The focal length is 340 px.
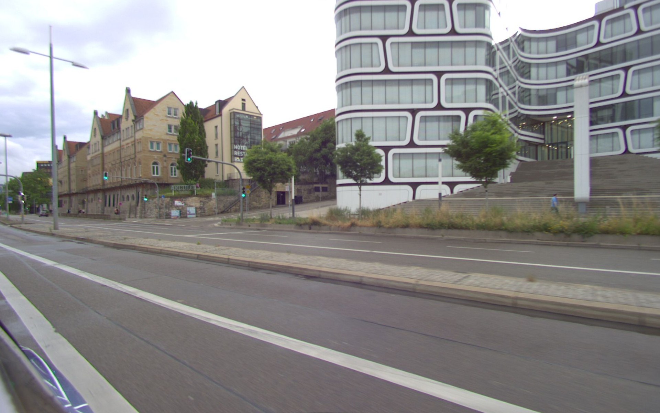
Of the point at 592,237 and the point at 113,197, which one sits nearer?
the point at 592,237

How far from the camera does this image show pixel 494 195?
30956 millimetres

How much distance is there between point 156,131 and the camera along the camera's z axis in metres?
55.7

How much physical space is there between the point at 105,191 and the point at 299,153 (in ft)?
129

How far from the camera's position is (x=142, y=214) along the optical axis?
53.8 meters

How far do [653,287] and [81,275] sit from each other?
11659mm

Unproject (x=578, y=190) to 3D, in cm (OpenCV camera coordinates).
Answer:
(1741, -99, 2358)

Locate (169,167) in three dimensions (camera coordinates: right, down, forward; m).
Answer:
(-25.84, -6.15, 57.24)

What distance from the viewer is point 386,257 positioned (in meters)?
10.4

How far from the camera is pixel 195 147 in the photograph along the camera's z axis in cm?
5110

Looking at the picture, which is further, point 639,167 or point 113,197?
point 113,197

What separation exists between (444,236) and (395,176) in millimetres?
17232

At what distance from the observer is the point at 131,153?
5819cm

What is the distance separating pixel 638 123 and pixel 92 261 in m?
56.0

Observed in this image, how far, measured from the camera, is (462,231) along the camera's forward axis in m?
17.2

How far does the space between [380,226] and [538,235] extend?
7.95m

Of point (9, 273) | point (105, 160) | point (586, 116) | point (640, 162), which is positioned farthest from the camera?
point (105, 160)

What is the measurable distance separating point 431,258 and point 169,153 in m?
56.4

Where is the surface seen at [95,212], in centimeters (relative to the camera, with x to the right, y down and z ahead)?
(-4811, 147, 7198)

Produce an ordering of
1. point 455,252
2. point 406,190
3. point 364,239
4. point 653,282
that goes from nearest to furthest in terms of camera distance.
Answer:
point 653,282, point 455,252, point 364,239, point 406,190

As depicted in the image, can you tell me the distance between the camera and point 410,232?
746 inches

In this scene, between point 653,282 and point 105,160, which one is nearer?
point 653,282

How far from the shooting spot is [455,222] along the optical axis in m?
17.3
